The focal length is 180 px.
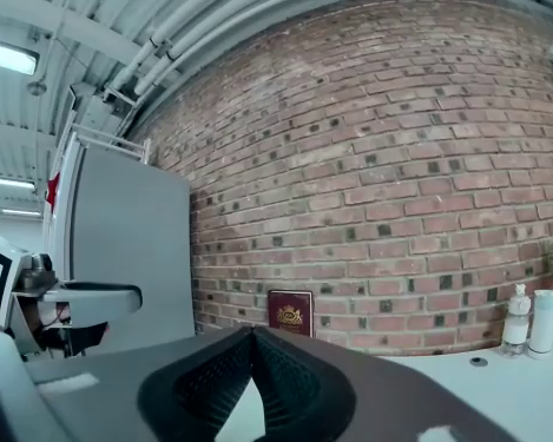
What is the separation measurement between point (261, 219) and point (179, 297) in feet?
1.595

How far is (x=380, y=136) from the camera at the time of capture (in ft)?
1.767

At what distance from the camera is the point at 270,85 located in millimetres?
758

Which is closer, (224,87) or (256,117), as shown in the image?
(256,117)

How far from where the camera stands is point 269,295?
582mm

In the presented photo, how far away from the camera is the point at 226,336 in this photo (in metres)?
0.085

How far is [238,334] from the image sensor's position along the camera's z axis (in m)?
0.089

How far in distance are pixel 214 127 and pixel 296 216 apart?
686mm

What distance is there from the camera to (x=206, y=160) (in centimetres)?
86.9

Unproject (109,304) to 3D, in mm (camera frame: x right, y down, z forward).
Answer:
(-156, 76, 113)

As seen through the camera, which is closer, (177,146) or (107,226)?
(107,226)

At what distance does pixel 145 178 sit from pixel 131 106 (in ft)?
4.315

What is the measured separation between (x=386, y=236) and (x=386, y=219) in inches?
1.95

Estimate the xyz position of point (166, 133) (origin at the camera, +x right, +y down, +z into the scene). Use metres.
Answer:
(-0.792, -0.670, 1.119)

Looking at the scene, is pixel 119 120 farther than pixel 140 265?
Yes

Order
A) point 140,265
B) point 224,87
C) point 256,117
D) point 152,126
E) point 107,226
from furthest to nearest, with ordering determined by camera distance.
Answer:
point 152,126 → point 224,87 → point 256,117 → point 140,265 → point 107,226

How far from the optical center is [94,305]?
0.100 metres

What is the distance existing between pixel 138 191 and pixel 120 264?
279 millimetres

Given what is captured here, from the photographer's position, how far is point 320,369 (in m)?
0.057

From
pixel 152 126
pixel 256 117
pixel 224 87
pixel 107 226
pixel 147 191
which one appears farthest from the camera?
pixel 152 126

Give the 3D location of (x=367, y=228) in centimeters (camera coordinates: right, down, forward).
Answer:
(27.9, 1.8, 52.6)

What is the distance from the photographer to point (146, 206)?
57.8 cm

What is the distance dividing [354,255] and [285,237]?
23.7cm
